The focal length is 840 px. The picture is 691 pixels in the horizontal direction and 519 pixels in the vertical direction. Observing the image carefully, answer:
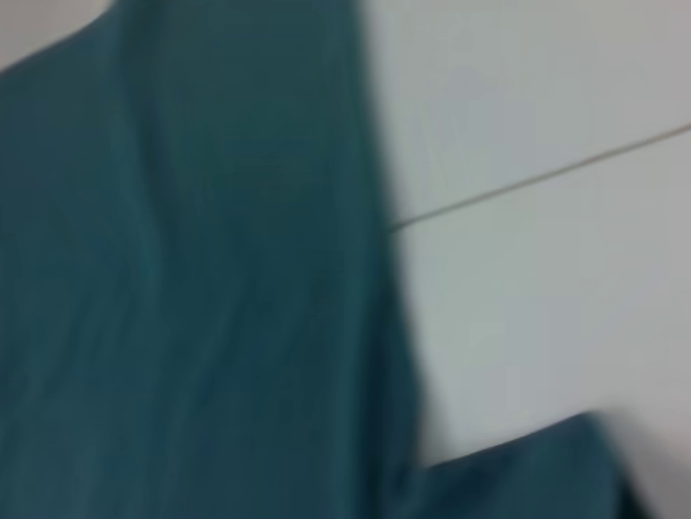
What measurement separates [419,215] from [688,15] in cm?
15.3

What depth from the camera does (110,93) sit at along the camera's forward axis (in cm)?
59.4

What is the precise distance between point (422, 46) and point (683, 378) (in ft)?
0.788

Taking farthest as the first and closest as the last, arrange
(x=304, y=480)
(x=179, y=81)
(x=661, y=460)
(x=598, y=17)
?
(x=179, y=81), (x=598, y=17), (x=304, y=480), (x=661, y=460)

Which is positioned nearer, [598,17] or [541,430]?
[541,430]

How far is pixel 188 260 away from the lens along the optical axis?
46.4 centimetres

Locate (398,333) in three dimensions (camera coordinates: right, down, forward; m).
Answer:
(0.024, 0.033, 0.372)

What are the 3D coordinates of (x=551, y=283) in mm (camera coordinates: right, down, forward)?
(86, 10, 354)

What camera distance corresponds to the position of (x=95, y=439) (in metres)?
0.427

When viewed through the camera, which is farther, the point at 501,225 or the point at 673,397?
the point at 501,225

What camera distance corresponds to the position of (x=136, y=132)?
552mm

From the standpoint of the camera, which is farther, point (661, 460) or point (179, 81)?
point (179, 81)

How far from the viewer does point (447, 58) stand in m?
0.455

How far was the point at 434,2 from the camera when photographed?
0.484 metres

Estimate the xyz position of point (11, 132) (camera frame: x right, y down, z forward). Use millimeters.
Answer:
(-250, -95, 628)

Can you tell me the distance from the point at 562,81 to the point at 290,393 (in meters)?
0.198

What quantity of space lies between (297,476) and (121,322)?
0.517 feet

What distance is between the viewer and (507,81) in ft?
1.399

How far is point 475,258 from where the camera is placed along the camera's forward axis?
14.86 inches

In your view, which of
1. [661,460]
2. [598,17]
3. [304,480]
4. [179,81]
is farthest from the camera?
[179,81]

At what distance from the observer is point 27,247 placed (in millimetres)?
543

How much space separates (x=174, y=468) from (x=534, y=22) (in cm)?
28.6

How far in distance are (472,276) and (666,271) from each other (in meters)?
0.079
